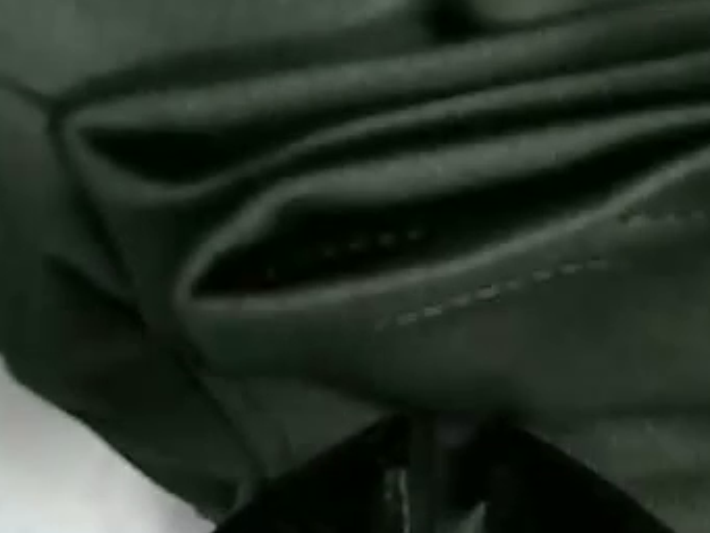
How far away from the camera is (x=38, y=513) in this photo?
125 millimetres

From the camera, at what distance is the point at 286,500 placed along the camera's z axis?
0.111m

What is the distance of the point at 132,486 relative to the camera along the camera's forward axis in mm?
123

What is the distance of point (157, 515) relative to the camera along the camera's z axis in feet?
0.412

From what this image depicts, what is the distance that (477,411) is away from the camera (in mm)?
129

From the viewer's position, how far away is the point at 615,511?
106mm

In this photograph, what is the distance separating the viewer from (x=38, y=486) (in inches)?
4.82

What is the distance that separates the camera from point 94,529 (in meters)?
0.126

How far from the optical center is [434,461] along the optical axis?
12.4 centimetres
